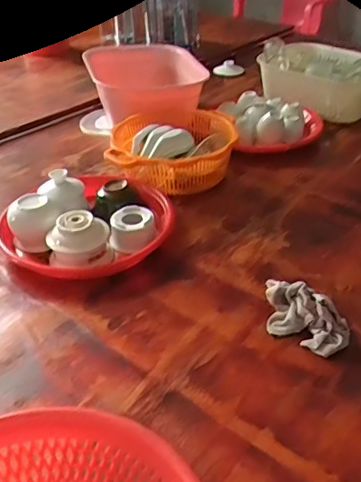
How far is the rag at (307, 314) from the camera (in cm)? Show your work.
Endpoints: (265, 295), (350, 332)
Real size ~ 10.9 cm
Size in pixels = sqrt((350 - 265)**2 + (332 - 295)**2) = 93 px
Focal length ~ 510 px
Depth = focal length * real size / size in pixels = 510 * 10.9 / 93 = 59.8 cm
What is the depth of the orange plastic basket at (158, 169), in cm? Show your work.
Endpoints: (104, 154), (236, 143)
Real size ~ 22.9 cm
Size in pixels = sqrt((236 - 104)**2 + (154 - 143)**2) = 132 px
Depth = focal length * real size / size in pixels = 510 * 22.9 / 132 = 88.5 cm
